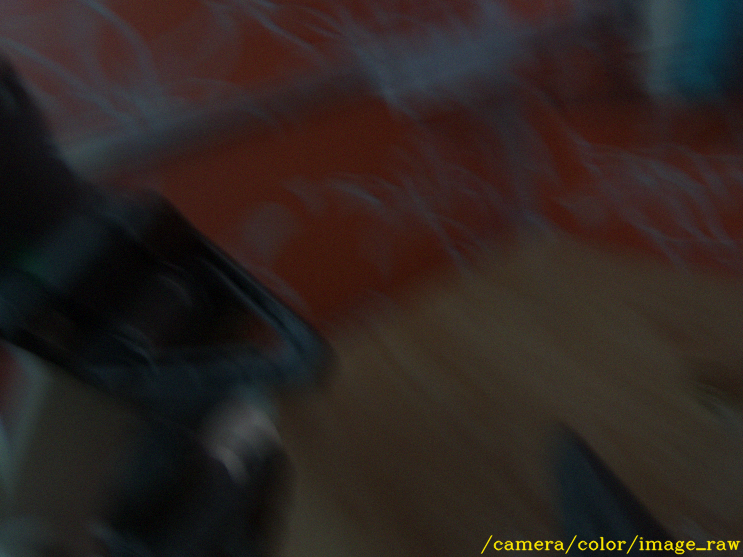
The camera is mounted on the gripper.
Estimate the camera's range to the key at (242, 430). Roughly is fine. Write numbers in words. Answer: one hundred thirty-eight millimetres
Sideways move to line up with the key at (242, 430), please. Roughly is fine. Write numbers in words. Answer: left sixty millimetres
